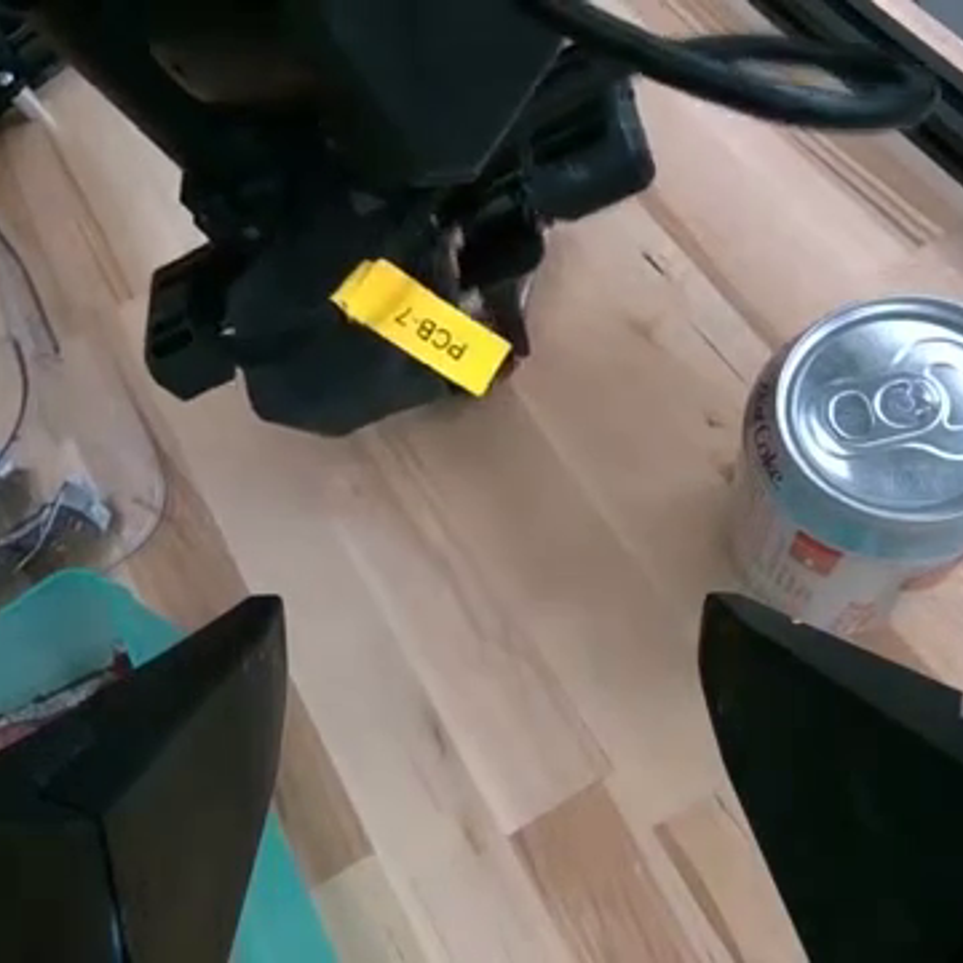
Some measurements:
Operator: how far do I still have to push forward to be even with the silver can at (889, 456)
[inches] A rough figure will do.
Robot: 3
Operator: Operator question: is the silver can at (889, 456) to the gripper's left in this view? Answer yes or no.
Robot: No
